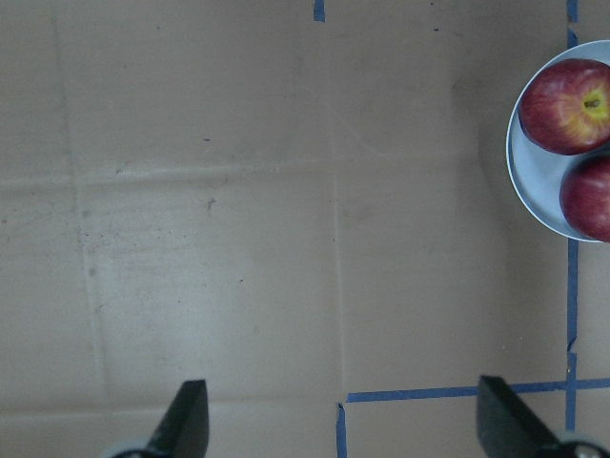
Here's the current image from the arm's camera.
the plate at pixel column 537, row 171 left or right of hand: Right.
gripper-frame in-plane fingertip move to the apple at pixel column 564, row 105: 19 centimetres to the right / 13 centimetres up.
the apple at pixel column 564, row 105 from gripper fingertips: 31 centimetres.
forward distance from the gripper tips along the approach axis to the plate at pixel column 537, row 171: 27 centimetres.
